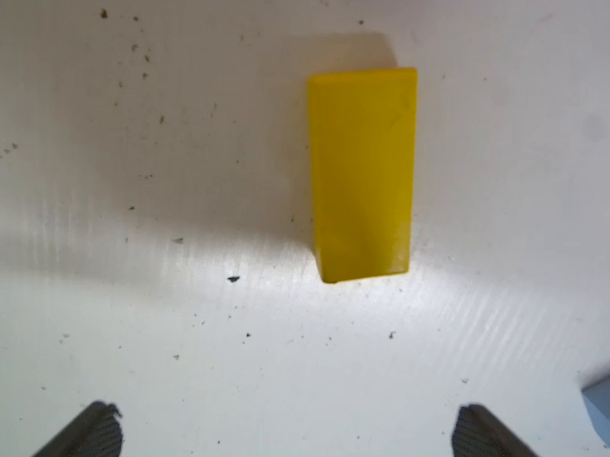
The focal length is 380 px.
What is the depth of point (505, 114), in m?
0.12
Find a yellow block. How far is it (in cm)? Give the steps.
Position in the image: (364, 102)
Edges: (361, 72), (371, 276)
Apparent span = √((371 - 361)² + (276 - 72)²) = 204 px
Actual span ≈ 5.6 cm
Distance = focal length × actual span / apparent span = 380 × 5.6 / 204 = 10.4 cm
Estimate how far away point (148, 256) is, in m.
0.12
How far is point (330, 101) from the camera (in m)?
0.10
